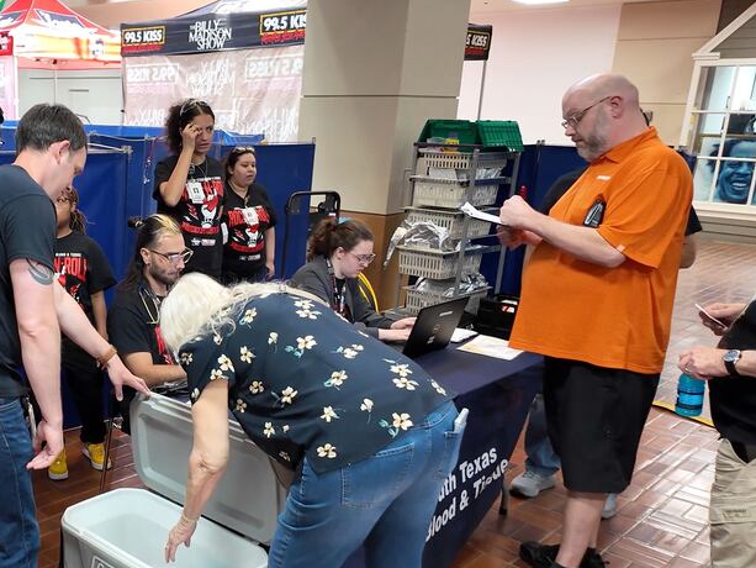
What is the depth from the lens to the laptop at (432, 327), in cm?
259.4
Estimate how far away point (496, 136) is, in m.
5.22
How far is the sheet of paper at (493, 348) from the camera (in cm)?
285.4
